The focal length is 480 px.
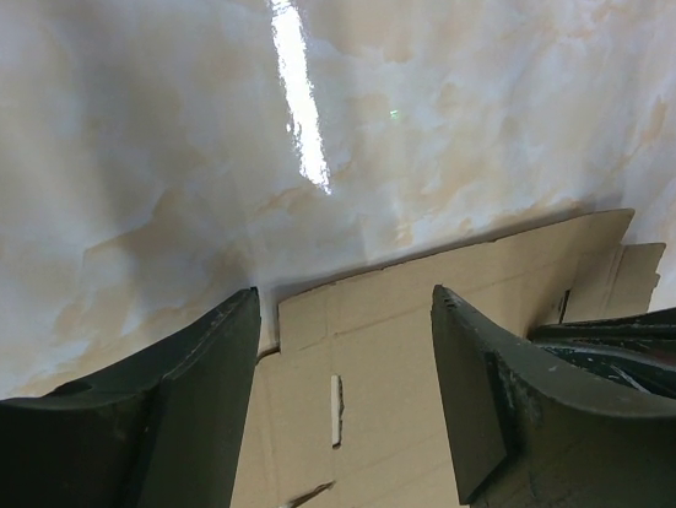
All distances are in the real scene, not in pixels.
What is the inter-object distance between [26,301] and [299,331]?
8.2 cm

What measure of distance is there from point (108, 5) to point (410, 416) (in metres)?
0.194

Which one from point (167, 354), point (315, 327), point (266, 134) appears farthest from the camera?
point (315, 327)

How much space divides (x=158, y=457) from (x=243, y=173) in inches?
3.13

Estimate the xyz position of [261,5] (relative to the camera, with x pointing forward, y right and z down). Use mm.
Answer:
(115, -19, -61)

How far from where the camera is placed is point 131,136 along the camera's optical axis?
116 millimetres

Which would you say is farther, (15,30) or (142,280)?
(142,280)

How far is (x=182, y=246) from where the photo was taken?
13.4 cm

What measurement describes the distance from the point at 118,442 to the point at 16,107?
0.081 meters

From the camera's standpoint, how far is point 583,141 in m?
0.193

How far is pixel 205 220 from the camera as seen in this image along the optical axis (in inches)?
5.27

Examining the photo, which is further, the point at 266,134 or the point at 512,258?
the point at 512,258

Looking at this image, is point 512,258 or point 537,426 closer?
point 537,426

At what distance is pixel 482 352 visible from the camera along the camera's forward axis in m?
0.094

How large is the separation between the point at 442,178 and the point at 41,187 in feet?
0.394

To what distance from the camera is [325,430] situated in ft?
0.649

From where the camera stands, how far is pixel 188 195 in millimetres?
129

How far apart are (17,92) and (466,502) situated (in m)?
0.134

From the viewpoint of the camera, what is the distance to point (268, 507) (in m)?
0.200

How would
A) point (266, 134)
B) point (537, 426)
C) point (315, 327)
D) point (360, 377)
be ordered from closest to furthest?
point (537, 426) < point (266, 134) < point (315, 327) < point (360, 377)

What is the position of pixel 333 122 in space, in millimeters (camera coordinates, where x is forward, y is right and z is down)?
(138, -1, -38)

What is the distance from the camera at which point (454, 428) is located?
0.394 ft

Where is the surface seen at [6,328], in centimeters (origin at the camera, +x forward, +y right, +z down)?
(12.2, -8.5, 1.9)
